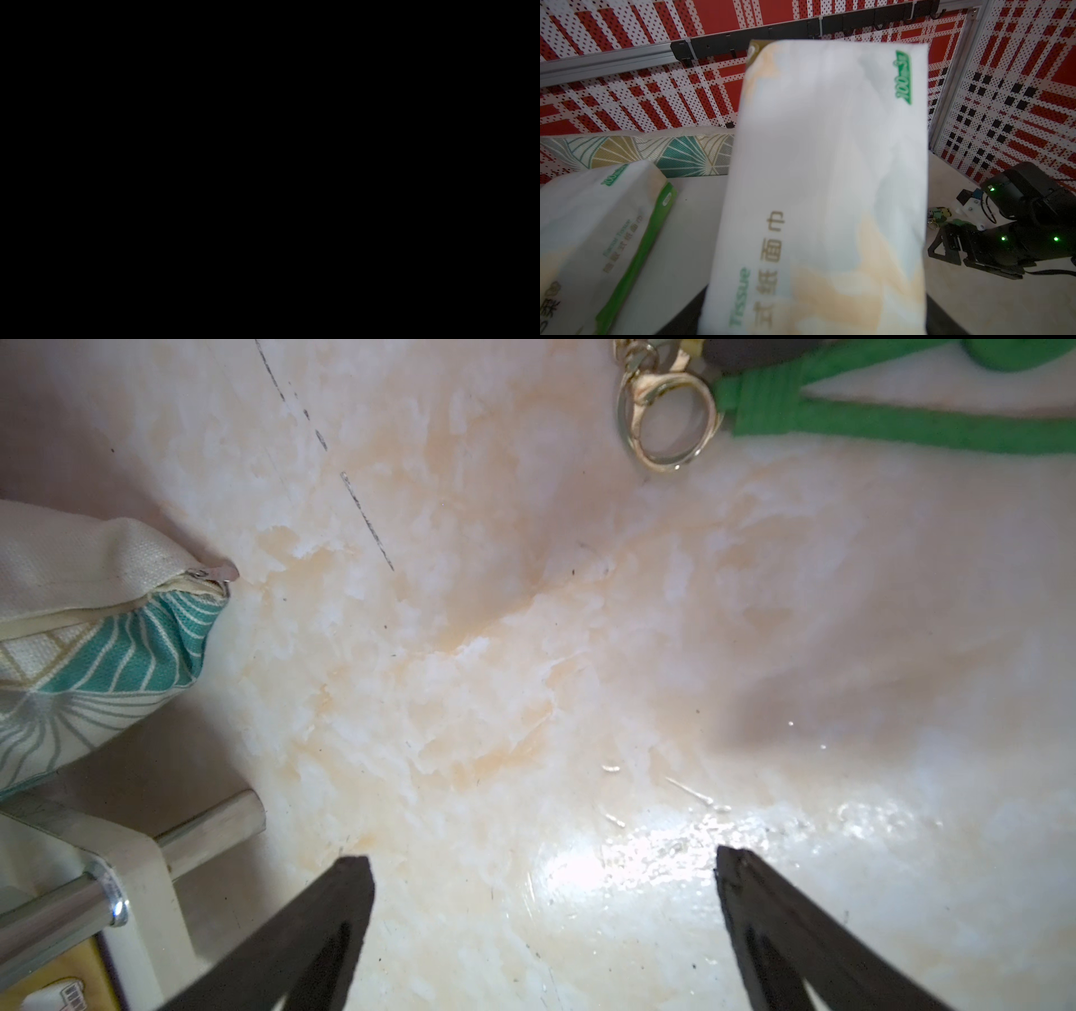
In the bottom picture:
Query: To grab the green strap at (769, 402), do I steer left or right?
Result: right
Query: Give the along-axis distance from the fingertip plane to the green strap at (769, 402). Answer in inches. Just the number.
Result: 2
